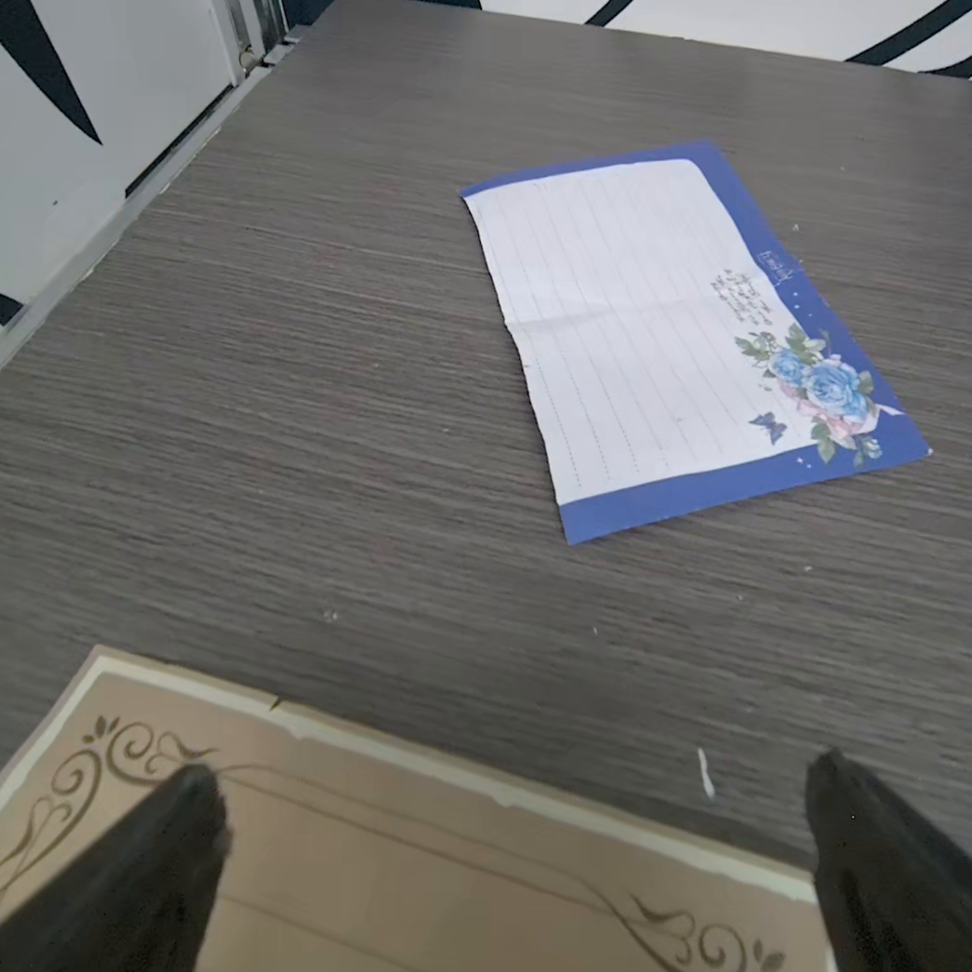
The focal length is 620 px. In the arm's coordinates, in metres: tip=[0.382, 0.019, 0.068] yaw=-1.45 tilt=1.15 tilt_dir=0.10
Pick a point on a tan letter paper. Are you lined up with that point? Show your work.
Tan letter paper: pixel (419, 908)
Spot straight below the gripper: (500, 848)
Error right in the picture: about -0.016 m
Error up in the picture: about -0.010 m
Picture right, in the arm's axes = (cos(yaw), sin(yaw)) = (cos(-1.45), sin(-1.45)) = (0.121, -0.993)
Picture up, in the arm's axes = (-sin(yaw), cos(yaw)) = (0.993, 0.121)
Move = error right * picture right + error up * picture up = -0.016 * (0.121, -0.993) + (-0.010) * (0.993, 0.121) = (-0.012, 0.015) m
Target = tip + move = (0.382, 0.019) + (-0.012, 0.015) = (0.370, 0.034) m
Distance to move = sqrt((-0.012)^2 + 0.015^2) = 0.019 m
Lined up (within 0.02 m)? 0.019 < 0.02, so yes
